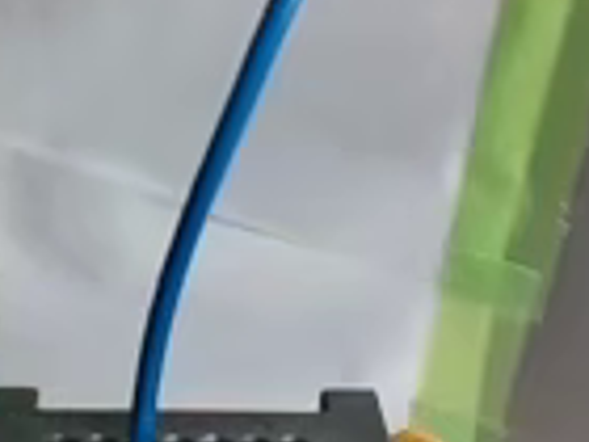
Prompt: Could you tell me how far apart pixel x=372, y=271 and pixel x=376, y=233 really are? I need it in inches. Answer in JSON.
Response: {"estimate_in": 0.8}

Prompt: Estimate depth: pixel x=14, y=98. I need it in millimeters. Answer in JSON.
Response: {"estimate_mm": 625}

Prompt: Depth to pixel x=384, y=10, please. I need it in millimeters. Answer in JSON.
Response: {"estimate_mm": 504}

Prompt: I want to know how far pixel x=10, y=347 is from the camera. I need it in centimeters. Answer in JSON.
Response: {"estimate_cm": 72.3}

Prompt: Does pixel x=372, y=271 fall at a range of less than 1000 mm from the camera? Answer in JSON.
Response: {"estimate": true}

